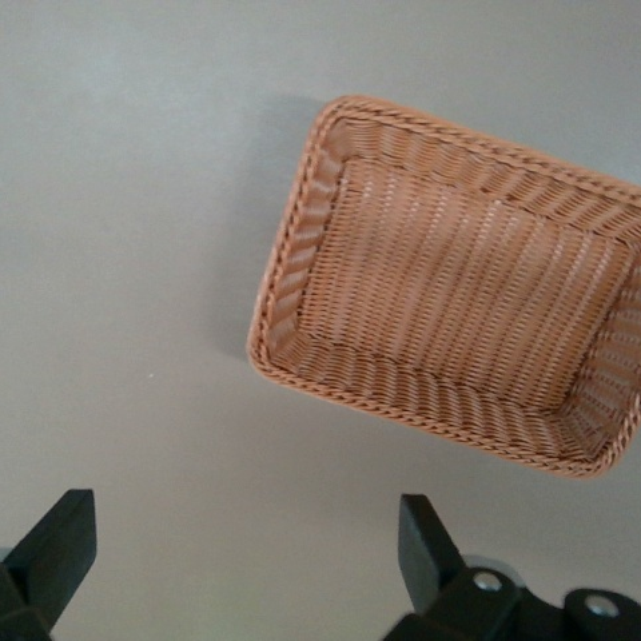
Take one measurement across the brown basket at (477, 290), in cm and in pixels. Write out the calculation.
Physical size ≈ 24.5 cm
Edge pixels: (436, 433), (528, 150)
Apparent size = √((528 − 436)² + (433 − 150)²) = 298 px
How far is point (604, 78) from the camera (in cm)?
43.1
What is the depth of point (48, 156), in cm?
48.6
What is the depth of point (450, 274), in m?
0.476
